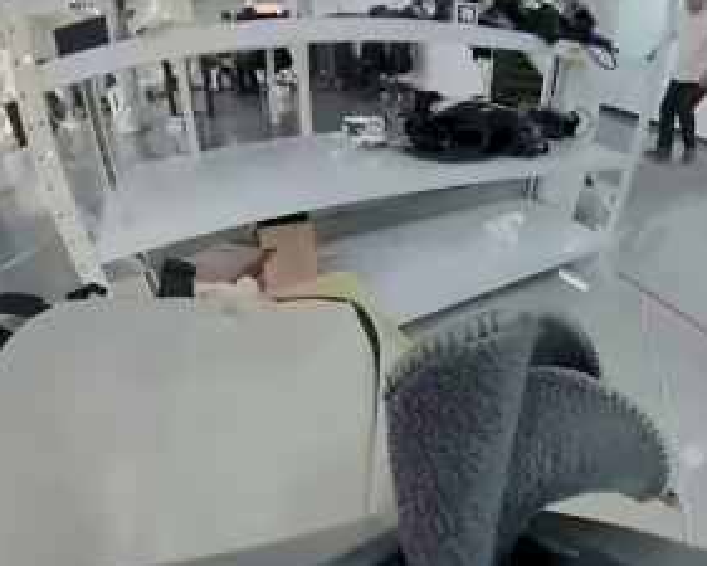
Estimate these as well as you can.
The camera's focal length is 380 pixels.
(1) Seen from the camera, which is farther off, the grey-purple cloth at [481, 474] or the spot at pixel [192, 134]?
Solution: The spot at pixel [192, 134].
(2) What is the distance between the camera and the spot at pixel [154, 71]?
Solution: 4.0 metres.
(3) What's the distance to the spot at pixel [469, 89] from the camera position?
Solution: 3.7 metres.
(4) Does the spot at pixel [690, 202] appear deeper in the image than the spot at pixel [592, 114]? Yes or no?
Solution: Yes.
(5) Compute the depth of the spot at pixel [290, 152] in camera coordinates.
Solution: 1.2 metres.
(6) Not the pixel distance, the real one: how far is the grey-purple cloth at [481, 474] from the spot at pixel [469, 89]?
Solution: 4.4 metres.
